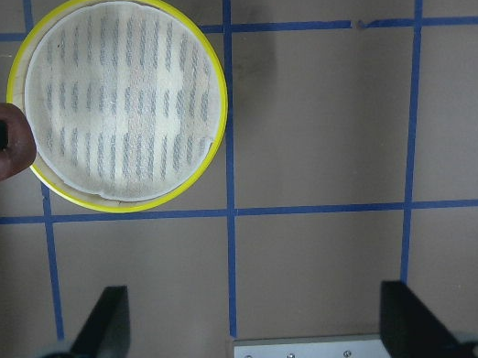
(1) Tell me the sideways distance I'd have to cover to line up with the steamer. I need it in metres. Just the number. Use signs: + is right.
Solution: -0.119
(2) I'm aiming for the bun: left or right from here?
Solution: left
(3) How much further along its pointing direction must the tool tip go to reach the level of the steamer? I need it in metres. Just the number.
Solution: 0.303
